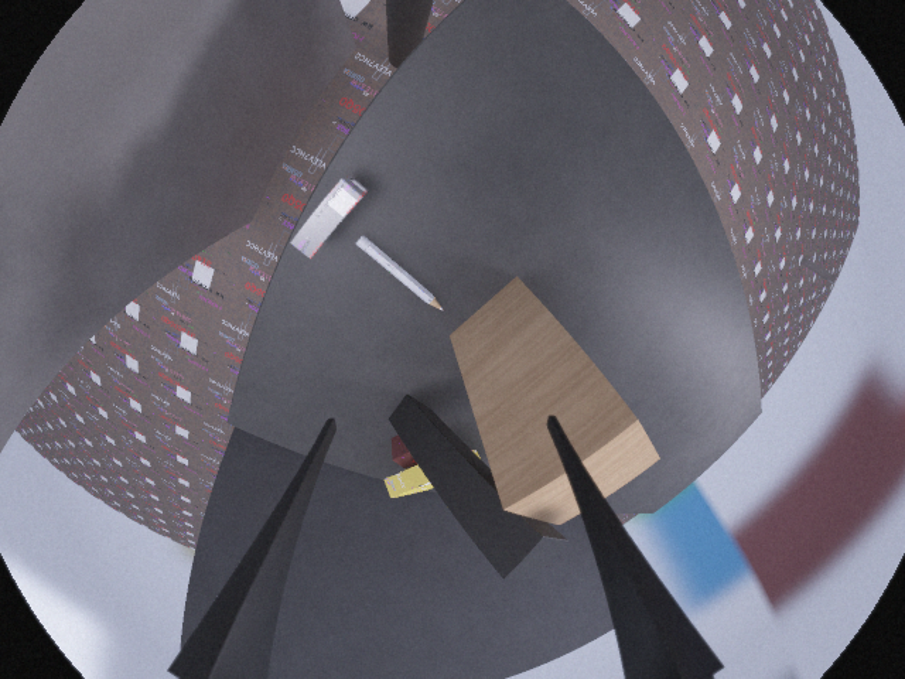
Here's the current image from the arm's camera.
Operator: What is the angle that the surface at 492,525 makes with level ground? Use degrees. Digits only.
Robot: 90
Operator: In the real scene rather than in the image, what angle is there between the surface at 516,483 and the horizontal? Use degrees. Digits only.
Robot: 90
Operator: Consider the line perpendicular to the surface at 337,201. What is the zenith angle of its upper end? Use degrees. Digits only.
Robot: 0
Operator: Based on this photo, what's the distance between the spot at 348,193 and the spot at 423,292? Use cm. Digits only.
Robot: 12
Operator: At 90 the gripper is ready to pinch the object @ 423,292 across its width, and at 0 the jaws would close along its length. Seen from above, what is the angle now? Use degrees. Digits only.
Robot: 47
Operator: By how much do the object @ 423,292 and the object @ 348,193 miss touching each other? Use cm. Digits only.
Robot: 2
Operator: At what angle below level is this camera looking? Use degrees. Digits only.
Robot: 56
